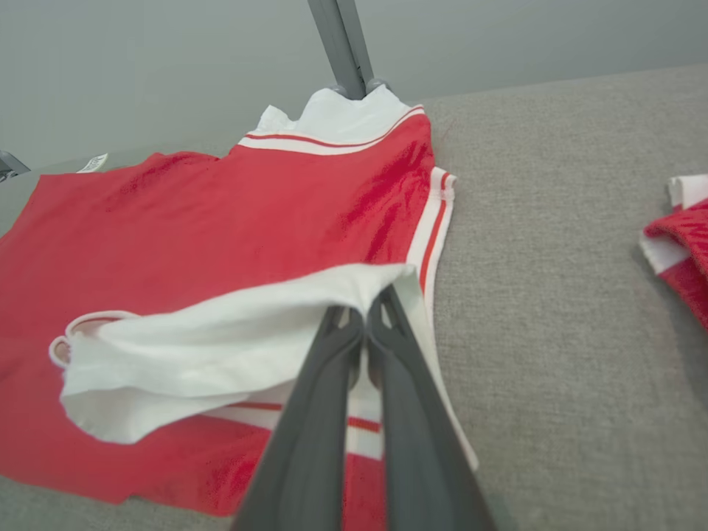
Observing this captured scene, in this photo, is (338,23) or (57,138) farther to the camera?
(57,138)

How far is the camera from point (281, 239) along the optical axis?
0.212 metres

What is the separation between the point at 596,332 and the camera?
137 millimetres

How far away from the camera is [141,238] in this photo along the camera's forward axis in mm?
258

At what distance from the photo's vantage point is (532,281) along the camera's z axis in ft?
0.518

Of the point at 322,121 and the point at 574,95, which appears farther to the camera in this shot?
the point at 322,121

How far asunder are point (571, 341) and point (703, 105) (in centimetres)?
19.0

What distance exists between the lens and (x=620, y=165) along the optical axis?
0.185 m

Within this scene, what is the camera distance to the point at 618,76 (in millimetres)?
256

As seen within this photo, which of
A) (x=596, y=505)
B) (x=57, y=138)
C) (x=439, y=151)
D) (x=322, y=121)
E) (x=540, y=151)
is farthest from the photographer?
(x=57, y=138)

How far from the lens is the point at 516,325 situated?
0.149 m

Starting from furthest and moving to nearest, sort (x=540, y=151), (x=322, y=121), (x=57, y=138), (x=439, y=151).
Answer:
(x=57, y=138), (x=322, y=121), (x=439, y=151), (x=540, y=151)

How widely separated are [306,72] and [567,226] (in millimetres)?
539

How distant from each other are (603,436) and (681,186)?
114 mm

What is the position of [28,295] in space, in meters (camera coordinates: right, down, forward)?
(-0.232, 0.021, 0.259)

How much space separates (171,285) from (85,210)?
0.475 ft

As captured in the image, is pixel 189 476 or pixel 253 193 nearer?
pixel 189 476

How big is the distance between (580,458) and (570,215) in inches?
4.35

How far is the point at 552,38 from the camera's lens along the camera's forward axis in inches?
17.88

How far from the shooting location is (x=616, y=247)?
156 mm

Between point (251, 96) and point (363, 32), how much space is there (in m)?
0.240

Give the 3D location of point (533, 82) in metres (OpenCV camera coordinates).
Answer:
(0.259, -0.265, 0.501)

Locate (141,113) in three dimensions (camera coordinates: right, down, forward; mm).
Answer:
(-434, -310, 741)
